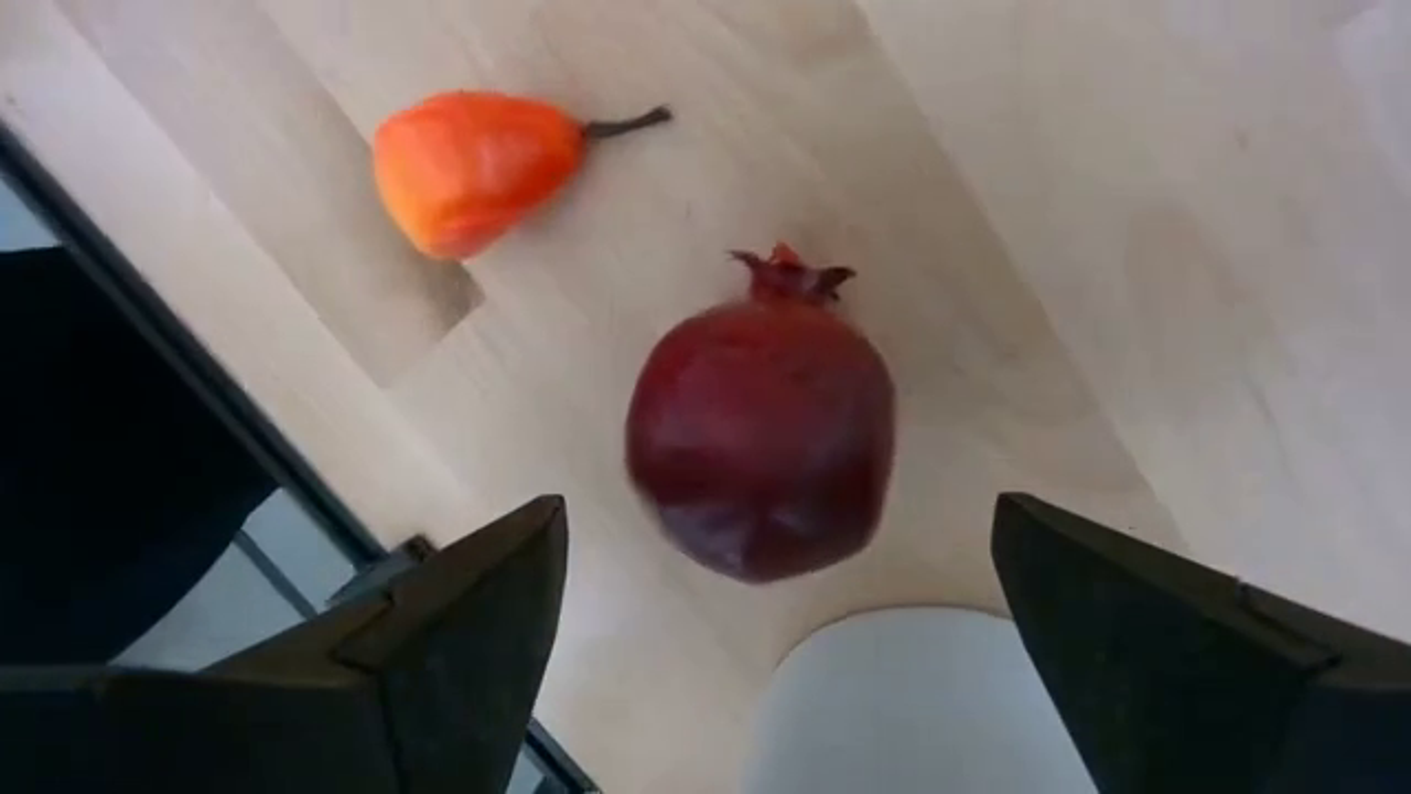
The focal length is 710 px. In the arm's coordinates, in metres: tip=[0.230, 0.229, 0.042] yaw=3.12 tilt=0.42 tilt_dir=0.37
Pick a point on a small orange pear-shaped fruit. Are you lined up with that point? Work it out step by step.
Small orange pear-shaped fruit: pixel (470, 168)
Going straight down, the gripper lands at: (777, 522)
Error right in the image ≈ -0.057 m
Error up in the image ≈ 0.047 m
Image right, in the arm's axes = (cos(yaw), sin(yaw)) = (cos(3.12), sin(3.12)) = (-1.000, 0.022)
Image up, in the arm's axes = (-sin(yaw), cos(yaw)) = (-0.022, -1.000)
Move = error right * image right + error up * image up = -0.057 * (-1.000, 0.022) + 0.047 * (-0.022, -1.000) = (0.056, -0.048) m
Goal = tip + move = (0.230, 0.229) + (0.056, -0.048) = (0.286, 0.181) m
Length of the move = sqrt(0.056^2 + (-0.048)^2) = 0.074 m
Lined up (within 0.02 m)? 0.074 >= 0.02, so no
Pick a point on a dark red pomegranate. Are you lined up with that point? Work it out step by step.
Dark red pomegranate: pixel (759, 442)
Going straight down, the gripper lands at: (777, 522)
Error right in the image ≈ -0.001 m
Error up in the image ≈ 0.017 m
Image right, in the arm's axes = (cos(yaw), sin(yaw)) = (cos(3.12), sin(3.12)) = (-1.000, 0.022)
Image up, in the arm's axes = (-sin(yaw), cos(yaw)) = (-0.022, -1.000)
Move = error right * image right + error up * image up = -0.001 * (-1.000, 0.022) + 0.017 * (-0.022, -1.000) = (0.001, -0.017) m
Goal = tip + move = (0.230, 0.229) + (0.001, -0.017) = (0.231, 0.212) m
Length of the move = sqrt(0.001^2 + (-0.017)^2) = 0.017 m
Lined up (within 0.02 m)? 0.017 < 0.02, so yes
